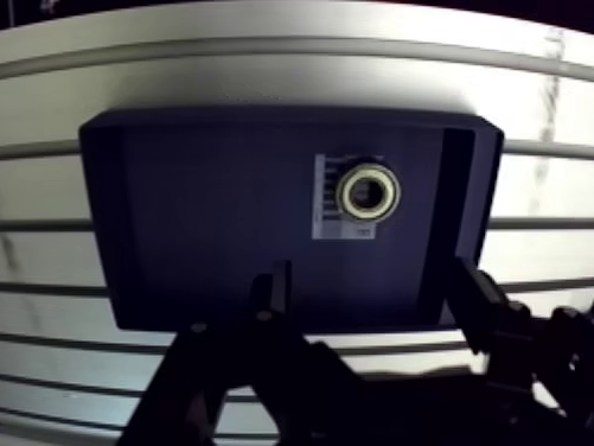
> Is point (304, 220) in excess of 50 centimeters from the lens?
no
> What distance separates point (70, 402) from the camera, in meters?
0.333 meters
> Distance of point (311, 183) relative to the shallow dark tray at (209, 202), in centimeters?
5.7 centimeters
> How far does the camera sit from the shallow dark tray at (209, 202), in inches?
9.7 inches
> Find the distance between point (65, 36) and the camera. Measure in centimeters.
20.6 centimeters
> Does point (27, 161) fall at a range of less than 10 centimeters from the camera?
no
